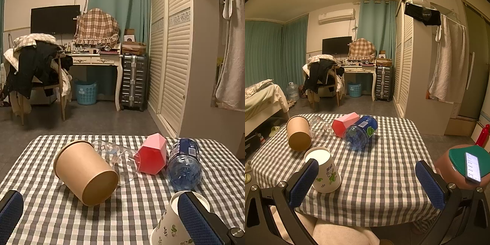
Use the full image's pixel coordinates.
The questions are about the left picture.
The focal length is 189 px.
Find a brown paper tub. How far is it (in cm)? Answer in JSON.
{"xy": [84, 171], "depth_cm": 28.5}
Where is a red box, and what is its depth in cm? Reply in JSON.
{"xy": [153, 154], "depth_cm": 37.2}
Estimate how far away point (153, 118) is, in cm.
219.3
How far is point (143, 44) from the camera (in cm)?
207.2
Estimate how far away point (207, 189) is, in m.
0.336
